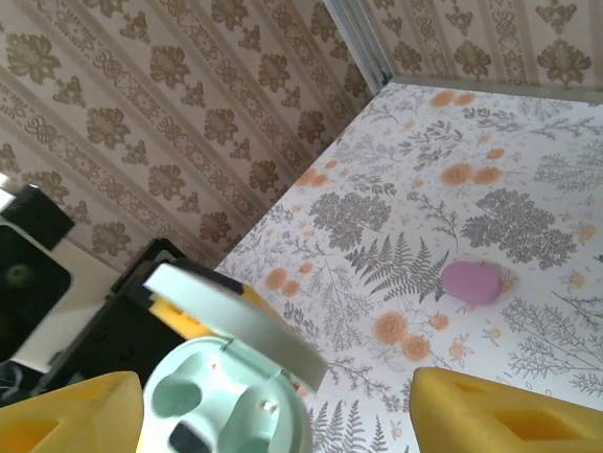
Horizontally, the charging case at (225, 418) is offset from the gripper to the left.
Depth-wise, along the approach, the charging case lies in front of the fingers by 13 millimeters.
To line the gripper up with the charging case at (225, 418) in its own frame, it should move 14 millimeters to the left and 25 millimeters down.
